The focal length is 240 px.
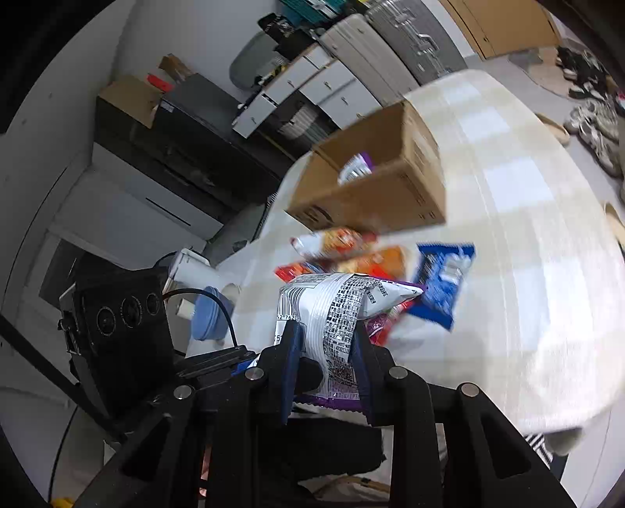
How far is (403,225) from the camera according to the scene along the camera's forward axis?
317 millimetres

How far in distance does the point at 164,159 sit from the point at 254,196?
4.260 ft

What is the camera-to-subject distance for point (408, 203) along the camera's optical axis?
10.73 inches

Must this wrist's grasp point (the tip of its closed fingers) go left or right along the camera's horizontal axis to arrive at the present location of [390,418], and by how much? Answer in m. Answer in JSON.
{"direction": "right", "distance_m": 0.021}

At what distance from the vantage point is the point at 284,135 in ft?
5.96

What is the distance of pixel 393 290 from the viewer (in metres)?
0.14

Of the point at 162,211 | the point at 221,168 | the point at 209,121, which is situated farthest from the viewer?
the point at 162,211

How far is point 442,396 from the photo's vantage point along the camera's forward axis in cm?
7.0

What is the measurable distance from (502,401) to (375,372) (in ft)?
0.59

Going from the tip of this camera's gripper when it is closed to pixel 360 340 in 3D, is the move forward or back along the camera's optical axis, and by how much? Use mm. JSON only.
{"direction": "back", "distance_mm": 23}

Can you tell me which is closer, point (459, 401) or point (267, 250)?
point (459, 401)

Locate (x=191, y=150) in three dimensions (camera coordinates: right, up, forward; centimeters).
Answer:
(-139.1, 127.1, 203.8)

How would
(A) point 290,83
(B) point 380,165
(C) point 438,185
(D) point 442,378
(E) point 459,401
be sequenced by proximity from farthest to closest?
(A) point 290,83 → (B) point 380,165 → (C) point 438,185 → (D) point 442,378 → (E) point 459,401

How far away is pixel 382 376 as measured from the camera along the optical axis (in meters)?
0.08

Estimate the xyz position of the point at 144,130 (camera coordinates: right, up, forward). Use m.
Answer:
(-1.989, 1.563, 1.767)

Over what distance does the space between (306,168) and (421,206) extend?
0.760 feet

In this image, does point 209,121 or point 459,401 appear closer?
point 459,401

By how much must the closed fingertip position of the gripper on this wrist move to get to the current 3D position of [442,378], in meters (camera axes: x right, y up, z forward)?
(0.120, -0.074, 0.077)

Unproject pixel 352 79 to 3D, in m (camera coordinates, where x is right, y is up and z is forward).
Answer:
(0.200, 1.298, 1.240)

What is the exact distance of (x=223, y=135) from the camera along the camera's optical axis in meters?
1.82

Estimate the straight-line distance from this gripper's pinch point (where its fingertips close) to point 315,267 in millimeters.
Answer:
262

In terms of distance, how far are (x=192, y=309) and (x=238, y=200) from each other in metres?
2.15

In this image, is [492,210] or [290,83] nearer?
[492,210]

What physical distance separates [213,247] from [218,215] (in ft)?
1.70

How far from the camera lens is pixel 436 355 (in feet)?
0.73

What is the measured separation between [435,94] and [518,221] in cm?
44.9

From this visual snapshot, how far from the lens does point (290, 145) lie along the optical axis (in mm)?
2023
